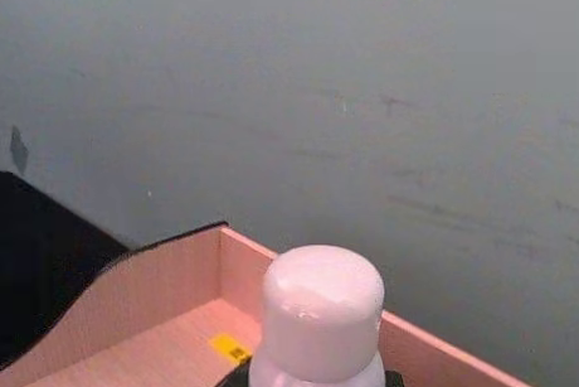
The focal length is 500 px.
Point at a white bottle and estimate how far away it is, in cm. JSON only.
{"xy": [315, 368], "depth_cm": 12.8}
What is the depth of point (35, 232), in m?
0.599
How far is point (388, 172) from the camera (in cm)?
31.8
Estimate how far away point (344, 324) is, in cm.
12.2
